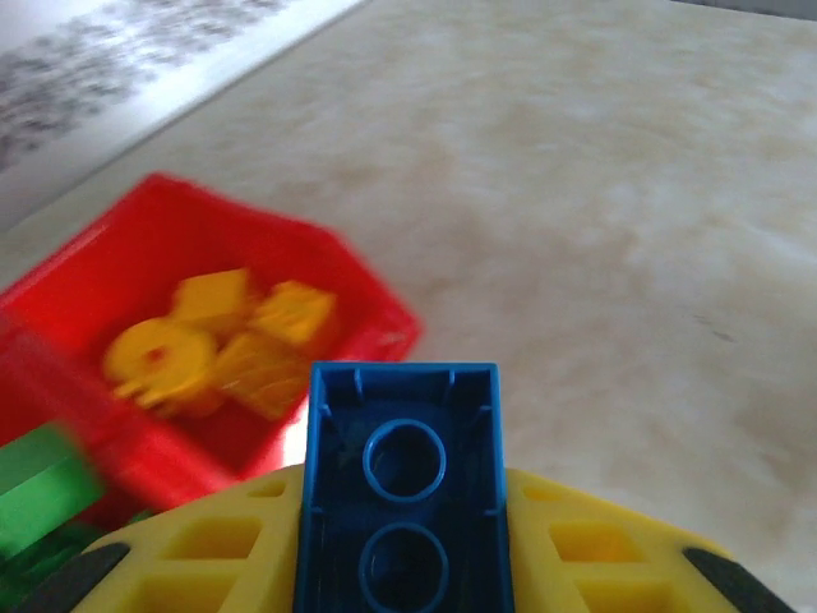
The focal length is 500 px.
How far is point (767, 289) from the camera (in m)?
0.263
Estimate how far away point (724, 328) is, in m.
0.254
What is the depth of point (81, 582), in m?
0.056
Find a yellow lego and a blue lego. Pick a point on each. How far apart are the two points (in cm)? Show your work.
Yellow lego: pixel (296, 316), depth: about 25.4 cm
Blue lego: pixel (404, 522), depth: about 7.9 cm
Gap across the image: about 6.1 cm
Depth gap = 25.4 - 7.9 = 17.5 cm
Straight-line distance = sqrt(gap across the image^2 + depth gap^2) = sqrt(6.1^2 + 17.5^2) = 18.5 cm
